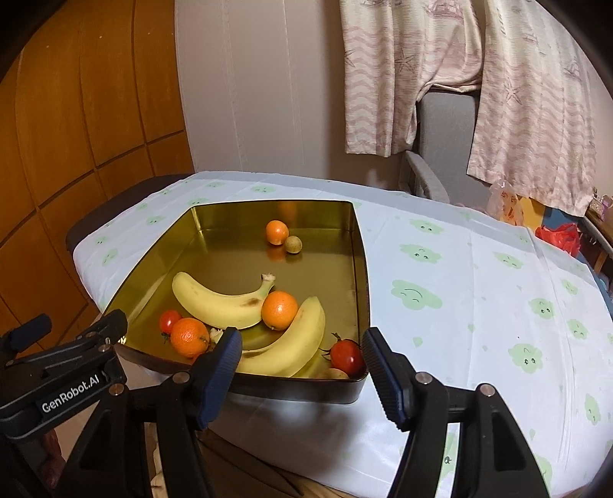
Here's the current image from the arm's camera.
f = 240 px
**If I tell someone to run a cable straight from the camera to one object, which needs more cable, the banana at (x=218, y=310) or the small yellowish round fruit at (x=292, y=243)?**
The small yellowish round fruit

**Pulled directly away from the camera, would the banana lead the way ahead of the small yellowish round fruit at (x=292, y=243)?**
No

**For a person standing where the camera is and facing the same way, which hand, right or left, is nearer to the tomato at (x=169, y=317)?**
Left

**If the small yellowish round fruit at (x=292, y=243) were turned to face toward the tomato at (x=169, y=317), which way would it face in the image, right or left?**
Left

